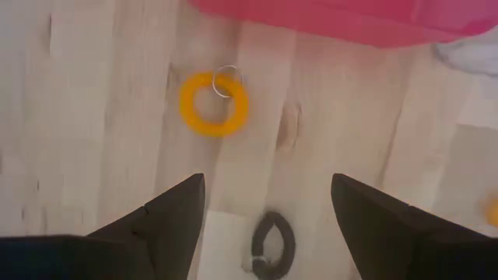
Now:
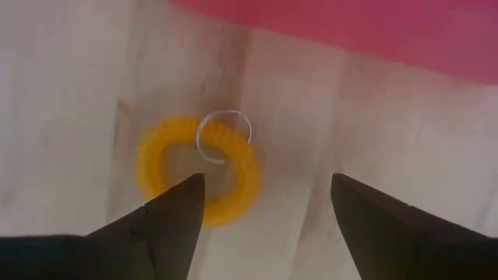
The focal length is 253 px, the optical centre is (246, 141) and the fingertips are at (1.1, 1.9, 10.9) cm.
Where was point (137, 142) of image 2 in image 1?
[179, 88]
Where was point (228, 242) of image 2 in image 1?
[233, 145]
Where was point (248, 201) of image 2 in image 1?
[244, 119]
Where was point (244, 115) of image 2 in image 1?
[239, 70]
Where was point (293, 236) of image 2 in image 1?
[272, 144]
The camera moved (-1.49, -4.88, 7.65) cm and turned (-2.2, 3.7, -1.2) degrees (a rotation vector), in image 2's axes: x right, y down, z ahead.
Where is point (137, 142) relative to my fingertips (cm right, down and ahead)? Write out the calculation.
Match in image 1: (179, 88)
Lens distortion: small
Corrected for the turn = (179, 88) rotated by (2.2, -3.7, 1.2) degrees = (162, 75)
Parallax in y = 75 − 142 = -67 px
Pixels from centre = 75 − 141 = -66 px
Depth = (focal length × move down − pixels from centre × move ahead) / parallax = (253 × (-4.88) − (-66) × 7.65) / (-67) = (-1234.64 − (-504.9)) / (-67) = -729.74 / (-67) = 10.9 cm
Right of the camera = (x − centre x) × depth / focal length = (137 − 246) × 10.9 / 253 = -4.7 cm
Down from the camera = (y − centre y) × depth / focal length = (142 − 141) × 10.9 / 253 = 0.0 cm
From the fingertips = (right, down, depth) − fingertips = (-4.7, 0.0, 10.9) − (1.1, 1.9, 10.9) = (-5.8, -1.9, 0.0) cm
Is that point where the fingertips would close? no
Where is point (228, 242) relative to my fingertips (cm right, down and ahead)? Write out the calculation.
Match in image 1: (233, 145)
Lens distortion: small
Corrected for the turn = (233, 145) rotated by (2.2, -3.7, 1.2) degrees = (217, 135)
Parallax in y = 135 − 242 = -107 px
Pixels from centre = 135 − 141 = -6 px
Depth = (focal length × move down − pixels from centre × move ahead) / parallax = (253 × (-4.88) − (-6) × 7.65) / (-107) = (-1234.64 − (-45.9)) / (-107) = -1188.74 / (-107) = 11.1 cm
Right of the camera = (x − centre x) × depth / focal length = (228 − 246) × 11.1 / 253 = -0.8 cm
Down from the camera = (y − centre y) × depth / focal length = (242 − 141) × 11.1 / 253 = 4.4 cm
From the fingertips = (right, down, depth) − fingertips = (-0.8, 4.4, 11.1) − (1.1, 1.9, 10.9) = (-1.9, 2.5, 0.2) cm
Is that point where the fingertips would close? no
